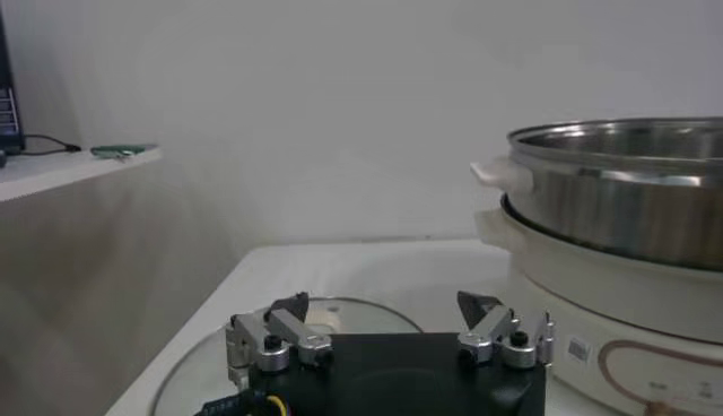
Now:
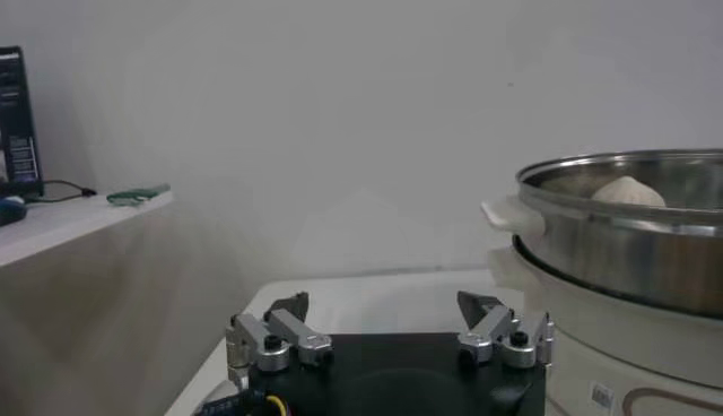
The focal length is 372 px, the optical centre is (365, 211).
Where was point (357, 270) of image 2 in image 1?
[346, 237]
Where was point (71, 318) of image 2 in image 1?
[57, 278]
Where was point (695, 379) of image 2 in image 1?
[669, 330]
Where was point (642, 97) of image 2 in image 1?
[639, 70]
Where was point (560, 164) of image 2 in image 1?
[553, 130]
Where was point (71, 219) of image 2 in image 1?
[53, 169]
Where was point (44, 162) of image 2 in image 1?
[25, 115]
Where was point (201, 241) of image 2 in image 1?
[189, 203]
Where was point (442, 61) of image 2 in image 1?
[439, 24]
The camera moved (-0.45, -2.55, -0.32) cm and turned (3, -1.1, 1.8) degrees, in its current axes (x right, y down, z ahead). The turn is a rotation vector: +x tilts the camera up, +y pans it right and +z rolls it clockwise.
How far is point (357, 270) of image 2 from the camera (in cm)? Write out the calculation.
Match in image 1: (346, 237)
Lens distortion: small
Corrected for the turn = (346, 237) rotated by (-3, 1.1, -1.8) degrees = (354, 257)
Parallax in y = 257 - 270 = -13 px
Pixels from centre = 257 - 211 = 46 px
Depth = (focal length * move down - pixels from centre * move ahead) / parallax = (372 * (-2.55) - 46 * (-0.32)) / (-13) = (-948.6 - (-14.72)) / (-13) = -933.88 / (-13) = 71.8 cm
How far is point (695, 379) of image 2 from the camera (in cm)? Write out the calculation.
Match in image 1: (669, 330)
Lens distortion: small
Corrected for the turn = (669, 330) rotated by (-3, 1.1, -1.8) degrees = (691, 344)
Parallax in y = 344 - 379 = -35 px
Pixels from centre = 344 - 211 = 133 px
Depth = (focal length * move down - pixels from centre * move ahead) / parallax = (372 * (-2.55) - 133 * (-0.32)) / (-35) = (-948.6 - (-42.56)) / (-35) = -906.04 / (-35) = 25.9 cm
